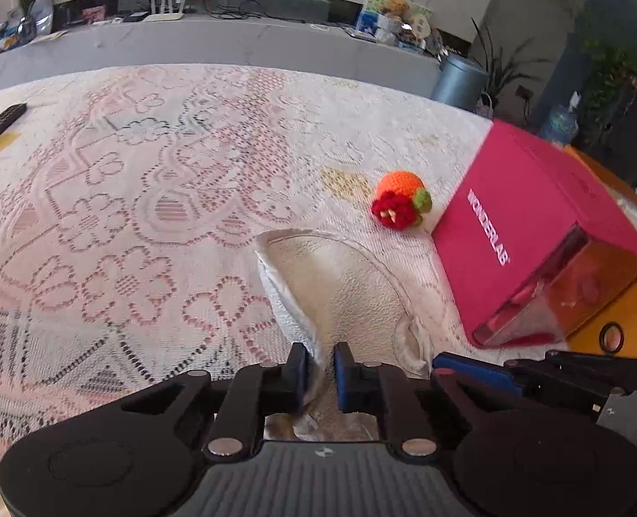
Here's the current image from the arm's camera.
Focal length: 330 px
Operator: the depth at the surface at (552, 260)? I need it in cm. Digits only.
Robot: 14.7
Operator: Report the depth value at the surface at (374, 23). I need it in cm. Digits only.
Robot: 148.1
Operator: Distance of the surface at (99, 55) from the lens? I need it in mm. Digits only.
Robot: 1165
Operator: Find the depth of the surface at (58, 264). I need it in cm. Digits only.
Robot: 17.5
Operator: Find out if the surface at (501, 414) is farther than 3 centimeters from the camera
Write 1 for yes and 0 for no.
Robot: 1
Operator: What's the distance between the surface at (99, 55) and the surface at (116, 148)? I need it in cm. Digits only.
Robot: 159.3
